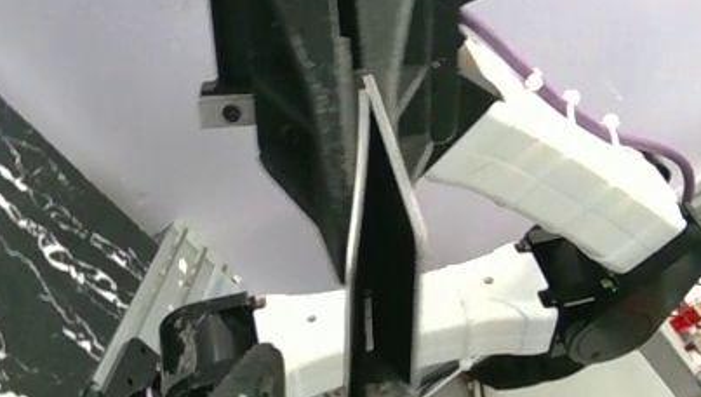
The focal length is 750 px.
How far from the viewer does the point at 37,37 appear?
2.256 ft

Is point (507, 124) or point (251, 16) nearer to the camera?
point (251, 16)

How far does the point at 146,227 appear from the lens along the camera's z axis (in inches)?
29.91

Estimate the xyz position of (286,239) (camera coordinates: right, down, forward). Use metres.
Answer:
(-0.068, 0.044, 0.787)

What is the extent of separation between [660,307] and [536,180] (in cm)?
15.7

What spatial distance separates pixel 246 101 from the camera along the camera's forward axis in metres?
0.23

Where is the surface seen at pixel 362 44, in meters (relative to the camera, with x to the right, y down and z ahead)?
(0.003, -0.035, 0.179)

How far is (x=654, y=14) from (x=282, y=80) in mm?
552

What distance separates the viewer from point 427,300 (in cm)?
49.2

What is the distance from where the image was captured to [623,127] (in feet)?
2.36

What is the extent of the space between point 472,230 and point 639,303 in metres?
0.29

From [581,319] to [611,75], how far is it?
29.0cm

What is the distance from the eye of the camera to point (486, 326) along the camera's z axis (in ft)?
1.58

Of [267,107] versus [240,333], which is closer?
[267,107]

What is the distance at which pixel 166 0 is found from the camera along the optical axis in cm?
67.2

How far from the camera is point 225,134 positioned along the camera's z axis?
730 millimetres

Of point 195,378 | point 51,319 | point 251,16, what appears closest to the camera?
point 251,16

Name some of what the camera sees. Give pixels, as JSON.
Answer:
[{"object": "card", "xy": [383, 262]}]
